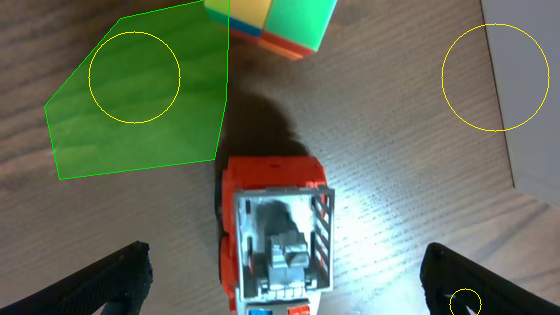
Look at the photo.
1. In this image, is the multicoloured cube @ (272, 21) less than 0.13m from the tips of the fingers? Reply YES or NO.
YES.
